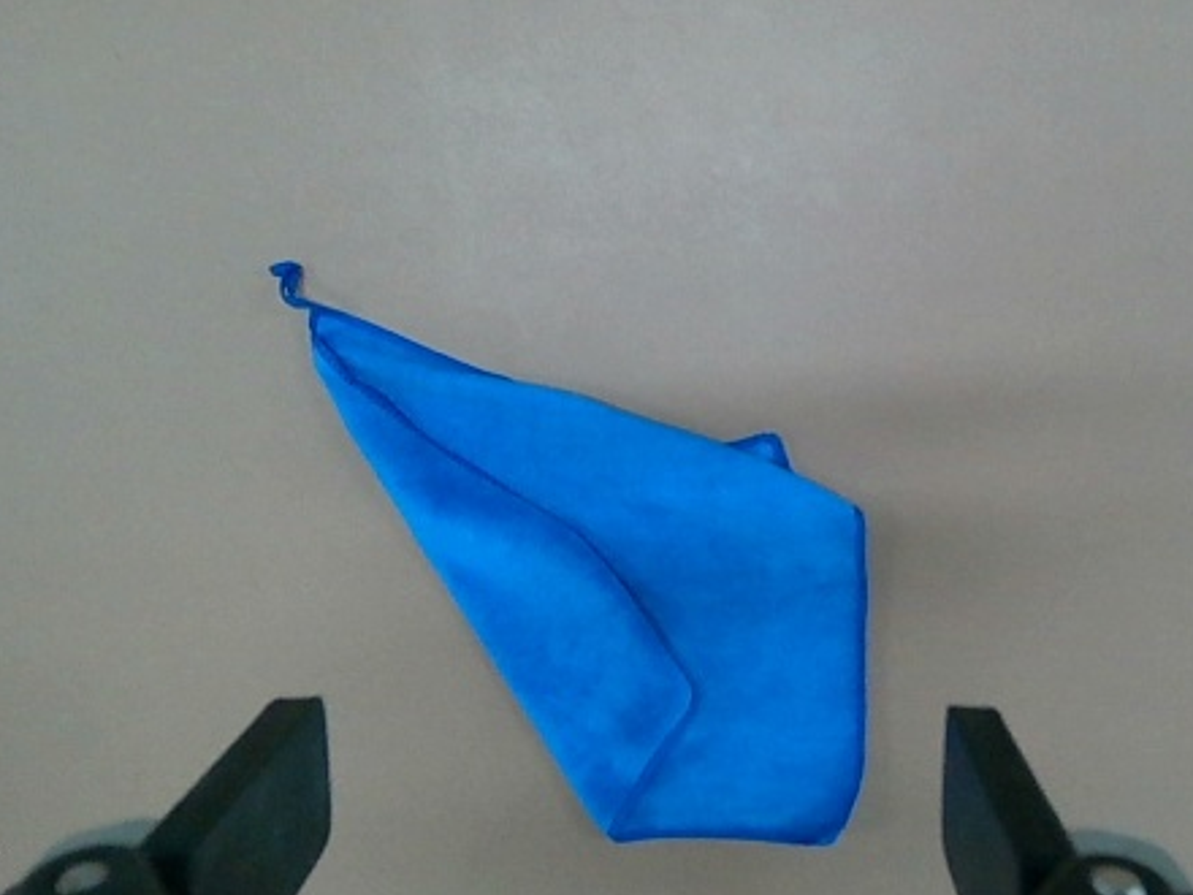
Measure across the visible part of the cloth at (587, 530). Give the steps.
True size: about 17.0 cm
Endpoints: (463, 609), (729, 442)
Size in pixels = sqrt((729 - 463)^2 + (609 - 442)^2) = 314 px
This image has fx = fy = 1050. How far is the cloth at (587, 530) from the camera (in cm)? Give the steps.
Distance from the camera = focal length * true size / size in pixels = 1050 * 17.0 / 314 = 56.8 cm
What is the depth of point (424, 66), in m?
0.542
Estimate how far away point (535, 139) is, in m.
0.545
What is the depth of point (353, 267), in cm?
55.2
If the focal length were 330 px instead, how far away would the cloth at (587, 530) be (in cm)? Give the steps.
Distance from the camera = focal length * true size / size in pixels = 330 * 17.0 / 314 = 17.9 cm
